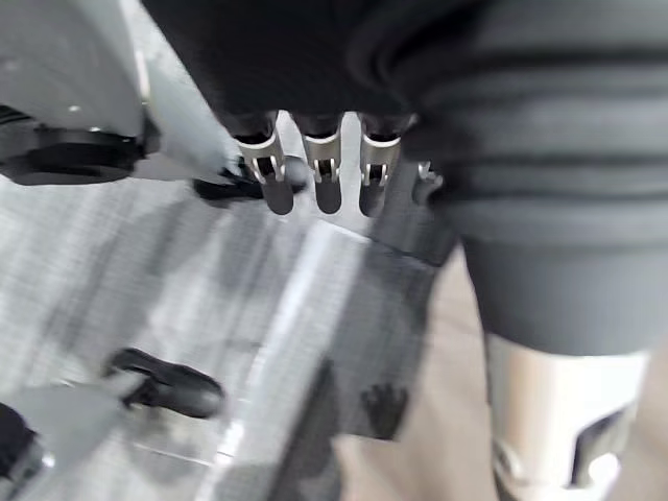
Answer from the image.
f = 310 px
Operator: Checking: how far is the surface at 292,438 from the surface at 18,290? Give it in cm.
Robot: 55.1 cm
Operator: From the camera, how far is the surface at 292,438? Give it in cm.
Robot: 59.0 cm
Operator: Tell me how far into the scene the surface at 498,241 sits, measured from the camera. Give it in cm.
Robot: 5.8 cm
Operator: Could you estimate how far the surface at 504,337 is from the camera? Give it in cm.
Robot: 6.8 cm
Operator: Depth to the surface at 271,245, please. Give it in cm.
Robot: 58.4 cm
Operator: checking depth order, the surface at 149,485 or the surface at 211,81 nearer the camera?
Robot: the surface at 211,81
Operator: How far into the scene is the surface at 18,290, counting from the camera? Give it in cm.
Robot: 54.9 cm
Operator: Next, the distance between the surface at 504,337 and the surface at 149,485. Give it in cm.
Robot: 73.0 cm
